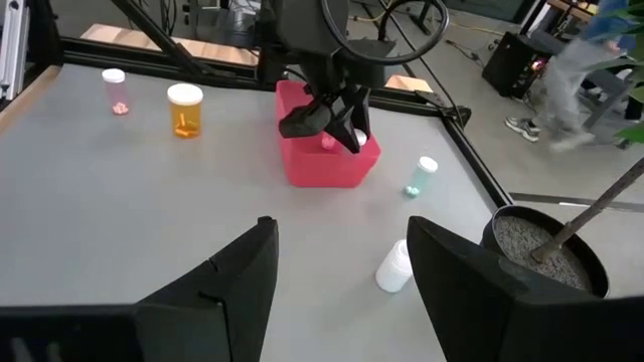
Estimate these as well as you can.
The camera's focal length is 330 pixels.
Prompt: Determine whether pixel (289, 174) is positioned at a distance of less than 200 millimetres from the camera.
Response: no

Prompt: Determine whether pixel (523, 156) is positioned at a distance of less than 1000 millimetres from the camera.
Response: no

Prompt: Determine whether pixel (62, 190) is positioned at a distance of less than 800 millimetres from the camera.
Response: yes

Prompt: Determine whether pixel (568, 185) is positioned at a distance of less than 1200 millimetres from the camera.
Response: no

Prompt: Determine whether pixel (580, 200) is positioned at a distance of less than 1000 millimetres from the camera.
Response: no

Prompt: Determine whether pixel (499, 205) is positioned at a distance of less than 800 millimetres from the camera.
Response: yes

